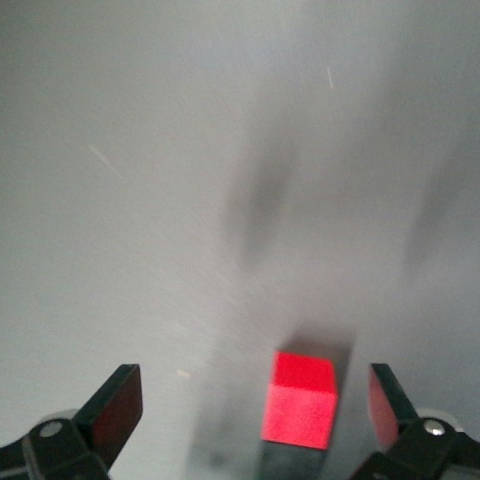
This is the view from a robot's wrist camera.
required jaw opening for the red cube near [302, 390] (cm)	3.4
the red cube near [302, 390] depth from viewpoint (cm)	19.2
